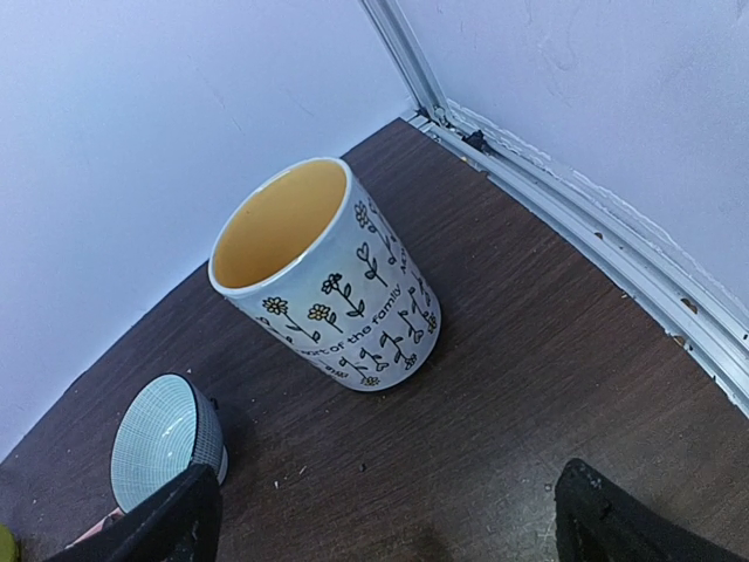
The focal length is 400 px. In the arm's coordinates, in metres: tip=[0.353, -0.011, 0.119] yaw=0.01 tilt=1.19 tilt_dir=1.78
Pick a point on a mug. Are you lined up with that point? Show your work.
Mug: pixel (308, 258)
Where the gripper would land if lowered straight down: (492, 521)
Error right in the image ≈ -0.030 m
Error up in the image ≈ 0.090 m
Image right, in the arm's axes = (cos(yaw), sin(yaw)) = (cos(0.01), sin(0.01)) = (1.000, 0.010)
Image up, in the arm's axes = (-sin(yaw), cos(yaw)) = (-0.010, 1.000)
Move = error right × image right + error up × image up = -0.030 × (1.000, 0.010) + 0.090 × (-0.010, 1.000) = (-0.031, 0.090) m
New position = tip + move = (0.353, -0.011) + (-0.031, 0.090) = (0.322, 0.079) m
Length of the move = √((-0.031)² + 0.090²) = 0.095 m
Lined up (within 0.02 m)? 0.095 ≥ 0.02, so no
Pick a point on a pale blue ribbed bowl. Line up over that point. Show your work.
Pale blue ribbed bowl: pixel (170, 430)
Where the gripper would land if lowered straight down: (492, 521)
Error right in the image ≈ -0.231 m
Error up in the image ≈ 0.070 m
Image right, in the arm's axes = (cos(yaw), sin(yaw)) = (cos(0.01), sin(0.01)) = (1.000, 0.010)
Image up, in the arm's axes = (-sin(yaw), cos(yaw)) = (-0.010, 1.000)
Move = error right × image right + error up × image up = -0.231 × (1.000, 0.010) + 0.070 × (-0.010, 1.000) = (-0.232, 0.068) m
New position = tip + move = (0.353, -0.011) + (-0.232, 0.068) = (0.121, 0.057) m
Length of the move = √((-0.232)² + 0.068²) = 0.242 m
Already lined up (within 0.02 m)? 0.242 ≥ 0.02, so no
